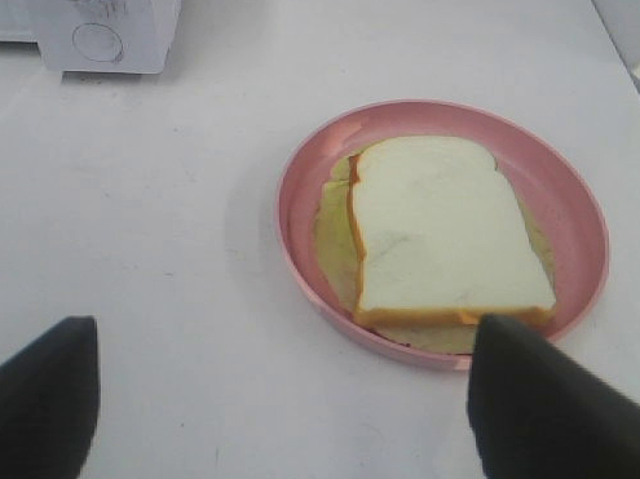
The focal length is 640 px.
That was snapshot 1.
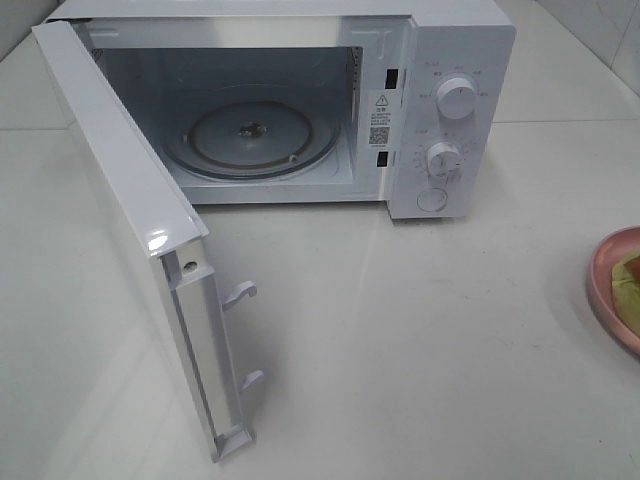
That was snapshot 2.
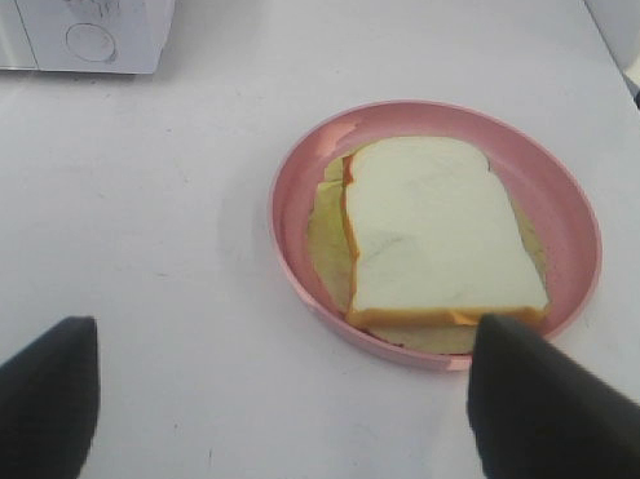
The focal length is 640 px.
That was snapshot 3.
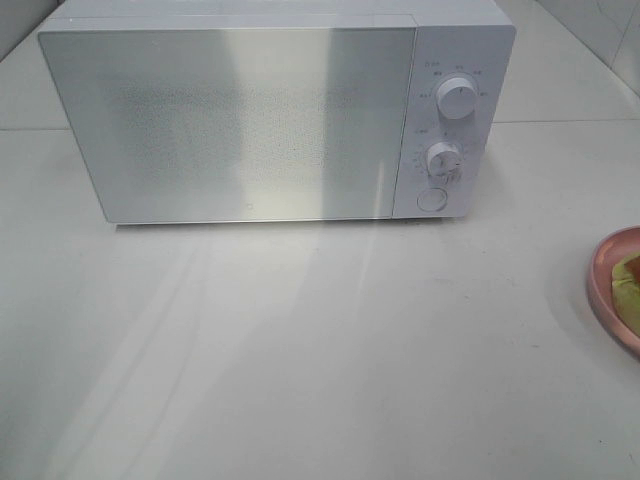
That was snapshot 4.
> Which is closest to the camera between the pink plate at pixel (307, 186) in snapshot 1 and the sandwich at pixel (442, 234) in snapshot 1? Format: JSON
{"value": "sandwich"}
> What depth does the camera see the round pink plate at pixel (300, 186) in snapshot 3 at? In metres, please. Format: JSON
{"value_m": 0.45}
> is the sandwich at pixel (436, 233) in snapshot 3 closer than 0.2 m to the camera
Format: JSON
{"value": false}
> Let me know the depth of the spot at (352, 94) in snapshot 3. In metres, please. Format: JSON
{"value_m": 0.53}
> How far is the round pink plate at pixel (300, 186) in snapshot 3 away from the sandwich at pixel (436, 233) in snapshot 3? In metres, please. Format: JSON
{"value_m": 0.11}
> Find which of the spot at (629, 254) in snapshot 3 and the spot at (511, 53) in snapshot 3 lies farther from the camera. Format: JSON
{"value": "spot at (511, 53) in snapshot 3"}
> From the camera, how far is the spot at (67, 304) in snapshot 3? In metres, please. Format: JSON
{"value_m": 0.40}
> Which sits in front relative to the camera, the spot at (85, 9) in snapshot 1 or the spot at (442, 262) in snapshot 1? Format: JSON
{"value": "spot at (442, 262) in snapshot 1"}
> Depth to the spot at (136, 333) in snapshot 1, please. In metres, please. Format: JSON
{"value_m": 0.39}
